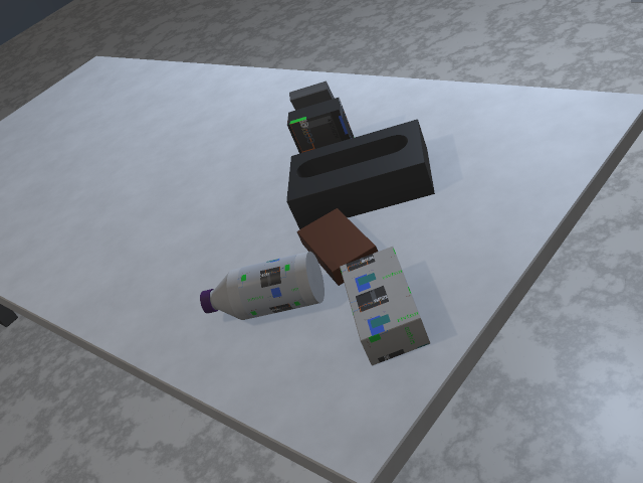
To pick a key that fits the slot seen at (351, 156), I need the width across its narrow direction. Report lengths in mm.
48 mm
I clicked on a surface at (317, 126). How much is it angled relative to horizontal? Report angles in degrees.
90 deg
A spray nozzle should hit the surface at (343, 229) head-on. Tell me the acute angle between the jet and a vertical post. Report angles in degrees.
0 deg
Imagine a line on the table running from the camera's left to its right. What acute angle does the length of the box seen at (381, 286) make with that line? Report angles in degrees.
81 deg
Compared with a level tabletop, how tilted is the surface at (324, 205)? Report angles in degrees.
90 deg
